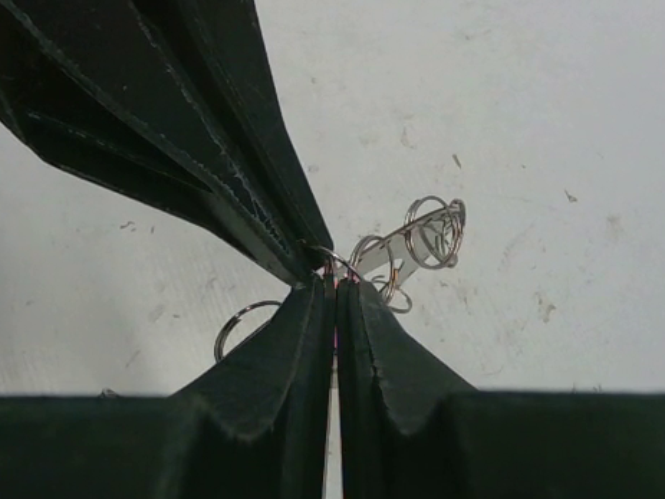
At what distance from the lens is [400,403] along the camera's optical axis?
0.251 feet

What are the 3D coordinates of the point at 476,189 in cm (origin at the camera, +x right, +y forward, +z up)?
(10.7, 45.8, 4.5)

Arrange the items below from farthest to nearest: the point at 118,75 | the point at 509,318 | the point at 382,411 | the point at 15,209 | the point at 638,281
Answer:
the point at 638,281 > the point at 509,318 > the point at 15,209 > the point at 118,75 > the point at 382,411

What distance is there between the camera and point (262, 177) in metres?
0.14

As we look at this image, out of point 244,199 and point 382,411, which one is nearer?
point 382,411

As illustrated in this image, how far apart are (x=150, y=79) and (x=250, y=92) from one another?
2.3 cm

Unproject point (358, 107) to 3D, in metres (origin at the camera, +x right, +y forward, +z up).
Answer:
(0.020, 0.468, 0.108)

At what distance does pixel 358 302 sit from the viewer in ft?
0.41

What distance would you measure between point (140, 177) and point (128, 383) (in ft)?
0.78

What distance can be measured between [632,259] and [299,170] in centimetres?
39.1

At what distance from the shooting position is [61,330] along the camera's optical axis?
0.37 meters

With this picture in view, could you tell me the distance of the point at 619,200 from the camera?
479 mm

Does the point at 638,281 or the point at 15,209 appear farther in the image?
the point at 638,281

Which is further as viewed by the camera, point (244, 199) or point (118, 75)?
point (244, 199)

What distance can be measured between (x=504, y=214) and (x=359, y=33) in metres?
0.19

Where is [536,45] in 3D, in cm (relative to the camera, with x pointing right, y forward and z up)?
(17.7, 52.7, 17.7)

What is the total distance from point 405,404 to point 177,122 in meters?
0.07

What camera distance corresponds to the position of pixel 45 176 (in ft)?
1.32

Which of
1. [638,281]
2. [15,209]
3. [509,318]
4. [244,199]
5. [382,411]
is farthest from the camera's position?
[638,281]

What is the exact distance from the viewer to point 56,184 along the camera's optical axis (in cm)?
40.1

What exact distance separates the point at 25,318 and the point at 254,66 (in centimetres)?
29.9

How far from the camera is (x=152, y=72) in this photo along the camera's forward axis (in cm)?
11.4

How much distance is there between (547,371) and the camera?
1.356 ft
